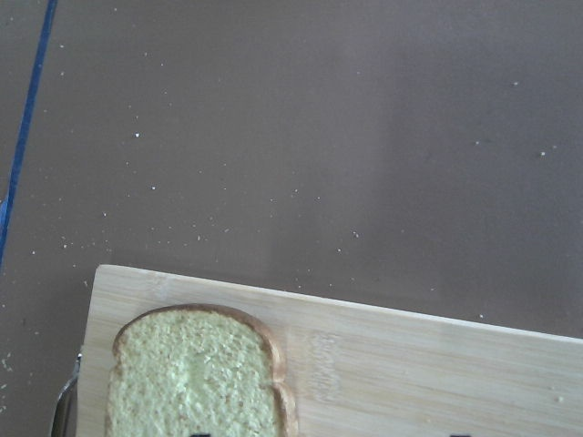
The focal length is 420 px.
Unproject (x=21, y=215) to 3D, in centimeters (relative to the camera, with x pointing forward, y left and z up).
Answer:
(33.0, 21.3, 0.1)

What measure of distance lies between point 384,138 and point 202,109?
12.8 centimetres

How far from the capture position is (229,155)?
0.934 ft

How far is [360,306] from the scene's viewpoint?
238 millimetres

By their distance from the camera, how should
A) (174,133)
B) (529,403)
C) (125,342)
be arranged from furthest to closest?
(174,133) → (125,342) → (529,403)

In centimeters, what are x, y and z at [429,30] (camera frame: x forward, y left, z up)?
(25.6, -8.3, 11.4)

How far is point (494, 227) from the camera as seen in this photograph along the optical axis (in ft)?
0.768

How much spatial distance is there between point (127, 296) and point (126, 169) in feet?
0.302

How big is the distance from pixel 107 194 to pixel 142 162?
3.7cm

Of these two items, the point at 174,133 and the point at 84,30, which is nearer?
the point at 174,133

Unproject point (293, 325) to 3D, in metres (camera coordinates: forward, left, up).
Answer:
(0.246, -0.001, -0.063)

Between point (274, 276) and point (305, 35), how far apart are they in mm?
160

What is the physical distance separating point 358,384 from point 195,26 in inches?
10.34

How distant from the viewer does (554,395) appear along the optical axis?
0.676 feet

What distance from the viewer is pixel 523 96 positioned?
0.237 metres

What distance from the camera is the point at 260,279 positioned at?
0.885ft

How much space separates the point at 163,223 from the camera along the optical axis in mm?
293

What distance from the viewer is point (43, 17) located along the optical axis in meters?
0.347

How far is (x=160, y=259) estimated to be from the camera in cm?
29.1

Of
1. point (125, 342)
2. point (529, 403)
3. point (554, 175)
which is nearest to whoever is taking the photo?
point (529, 403)

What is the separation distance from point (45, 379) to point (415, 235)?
0.280 meters

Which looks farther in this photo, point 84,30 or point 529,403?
point 84,30

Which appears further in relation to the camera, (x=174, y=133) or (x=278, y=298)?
(x=174, y=133)
